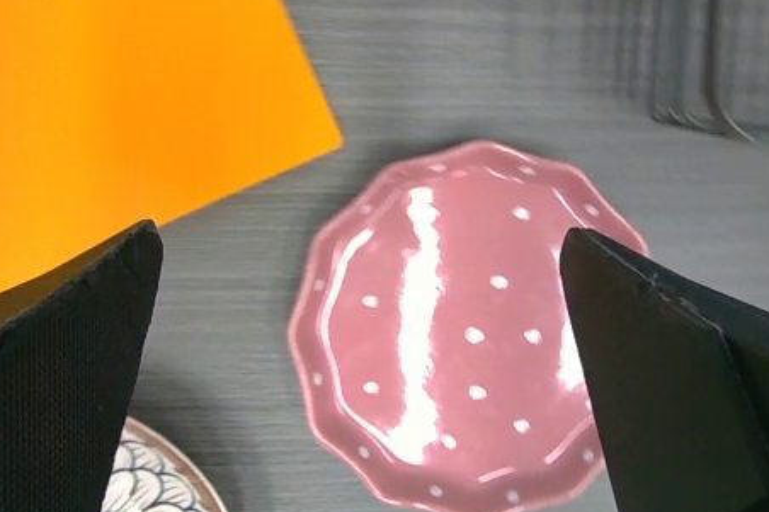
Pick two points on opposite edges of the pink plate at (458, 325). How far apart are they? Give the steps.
Real size ≈ 19.4 cm
Edges: (423, 507), (498, 144)
Size in pixels = √((498 - 423)² + (507 - 144)²) = 371 px
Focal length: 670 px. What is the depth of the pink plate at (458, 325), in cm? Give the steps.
Distance from the camera = focal length × real size / size in pixels = 670 × 19.4 / 371 = 35.0 cm
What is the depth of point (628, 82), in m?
0.374
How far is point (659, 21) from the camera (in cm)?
37.5
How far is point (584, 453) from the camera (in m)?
0.358
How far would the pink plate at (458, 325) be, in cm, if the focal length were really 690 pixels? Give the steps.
Distance from the camera = focal length × real size / size in pixels = 690 × 19.4 / 371 = 36.1 cm
